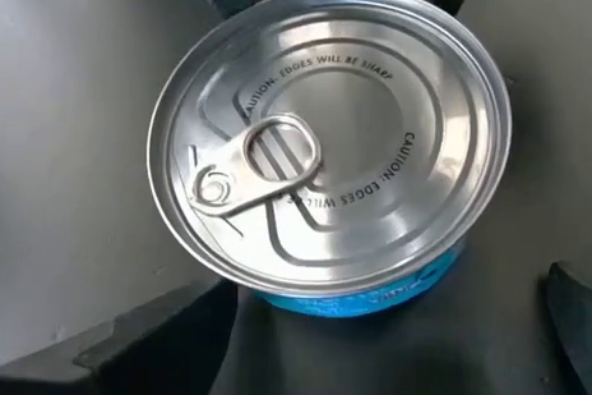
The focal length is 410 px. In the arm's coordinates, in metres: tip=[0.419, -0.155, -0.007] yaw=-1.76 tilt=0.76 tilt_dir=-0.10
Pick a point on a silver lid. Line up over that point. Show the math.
Silver lid: pixel (327, 139)
Spot straight below the gripper: (395, 284)
Offset right in the picture ≈ -0.014 m
Offset up in the picture ≈ 0.024 m
Picture right, in the arm's axes = (cos(yaw), sin(yaw)) = (cos(-1.76), sin(-1.76)) = (-0.188, -0.982)
Picture up, in the arm's axes = (-sin(yaw), cos(yaw)) = (0.982, -0.188)
Move = offset right * picture right + offset up * picture up = -0.014 * (-0.188, -0.982) + 0.024 * (0.982, -0.188) = (0.026, 0.009) m
New position = tip + move = (0.419, -0.155) + (0.026, 0.009) = (0.445, -0.146) m
Length of the move = sqrt(0.026^2 + 0.009^2) = 0.028 m
Lined up to begin with (within 0.02 m)? 0.028 >= 0.02, so no
